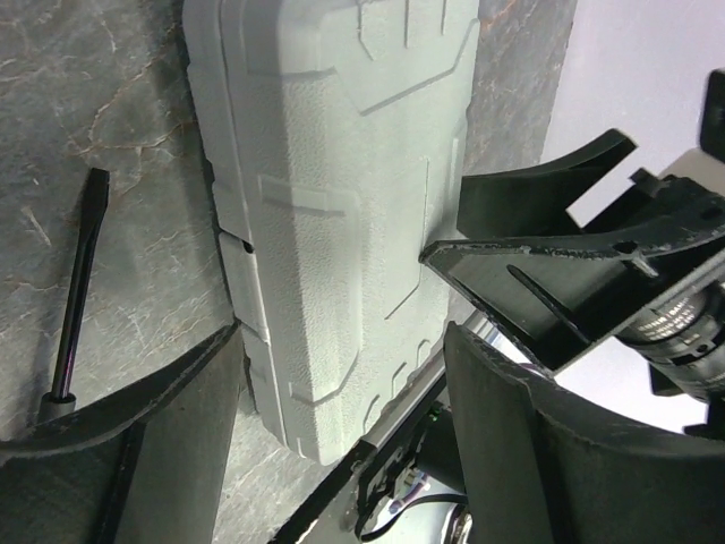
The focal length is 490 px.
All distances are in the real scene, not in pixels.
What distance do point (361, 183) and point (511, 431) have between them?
0.312 ft

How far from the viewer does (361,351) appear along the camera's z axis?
0.663 feet

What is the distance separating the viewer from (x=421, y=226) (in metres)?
0.211

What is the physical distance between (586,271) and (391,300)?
0.084 m

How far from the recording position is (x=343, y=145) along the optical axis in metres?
0.144

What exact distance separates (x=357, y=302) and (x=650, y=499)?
136 mm

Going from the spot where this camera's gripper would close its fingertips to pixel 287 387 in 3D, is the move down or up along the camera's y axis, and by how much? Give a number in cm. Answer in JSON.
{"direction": "down", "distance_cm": 2.7}

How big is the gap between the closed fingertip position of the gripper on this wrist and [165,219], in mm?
69

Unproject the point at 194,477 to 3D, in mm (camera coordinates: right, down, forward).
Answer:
(-34, 42, 98)

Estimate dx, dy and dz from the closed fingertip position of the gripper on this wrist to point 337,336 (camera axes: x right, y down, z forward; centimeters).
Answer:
(-0.4, 0.5, 3.3)

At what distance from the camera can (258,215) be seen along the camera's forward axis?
15.1 cm

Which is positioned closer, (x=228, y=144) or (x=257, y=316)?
(x=228, y=144)

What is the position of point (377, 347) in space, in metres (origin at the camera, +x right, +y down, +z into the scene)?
(0.006, 0.033, 0.214)

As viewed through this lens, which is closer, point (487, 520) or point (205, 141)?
point (487, 520)

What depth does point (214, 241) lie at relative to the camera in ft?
0.588

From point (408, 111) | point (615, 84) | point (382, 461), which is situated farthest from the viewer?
point (615, 84)

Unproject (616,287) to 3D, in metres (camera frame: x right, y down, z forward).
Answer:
(0.109, 0.007, 0.212)

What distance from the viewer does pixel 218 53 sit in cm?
12.7

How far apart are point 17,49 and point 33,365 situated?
0.083 metres

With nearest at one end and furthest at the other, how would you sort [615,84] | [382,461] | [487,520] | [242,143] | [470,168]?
[487,520] < [242,143] < [470,168] < [382,461] < [615,84]

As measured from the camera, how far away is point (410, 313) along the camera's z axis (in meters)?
0.234

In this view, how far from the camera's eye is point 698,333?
249 mm

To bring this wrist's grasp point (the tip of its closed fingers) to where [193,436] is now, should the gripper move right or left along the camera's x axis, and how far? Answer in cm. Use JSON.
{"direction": "left", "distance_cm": 2.8}

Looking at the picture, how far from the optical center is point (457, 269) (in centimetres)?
21.6

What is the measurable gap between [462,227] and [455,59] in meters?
0.120

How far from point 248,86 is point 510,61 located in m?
0.307

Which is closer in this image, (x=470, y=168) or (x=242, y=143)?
(x=242, y=143)
